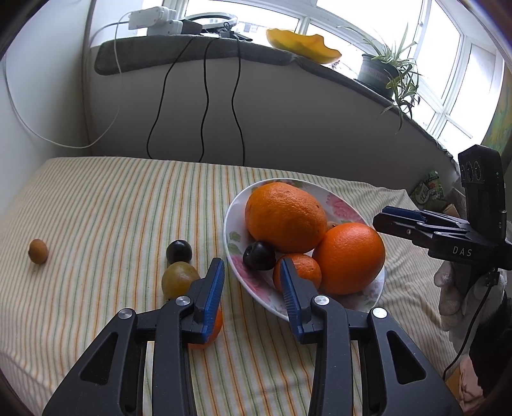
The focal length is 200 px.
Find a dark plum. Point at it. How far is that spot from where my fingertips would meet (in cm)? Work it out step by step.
Where the fingertips would meet: pixel (252, 264), depth: about 13.1 cm
Dark plum: pixel (259, 256), depth: about 14.3 cm
Forward = object depth - fingertip depth = 14.3 - 13.1 = 1.2 cm
Right of the fingertips: about 0.5 cm
Down from the fingertips: about -0.3 cm
Straight-line distance = sqrt(forward^2 + right^2 + down^2) = sqrt(1.2^2 + 0.5^2 + (-0.3)^2) = 1.3 cm
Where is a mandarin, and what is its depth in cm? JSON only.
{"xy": [304, 269], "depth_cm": 13.4}
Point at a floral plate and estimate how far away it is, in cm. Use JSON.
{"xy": [352, 301], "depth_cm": 15.1}
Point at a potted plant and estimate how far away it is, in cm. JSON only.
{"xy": [381, 70], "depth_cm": 34.9}
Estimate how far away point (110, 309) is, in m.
0.116
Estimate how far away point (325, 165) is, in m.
0.517
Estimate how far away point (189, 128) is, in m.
0.374
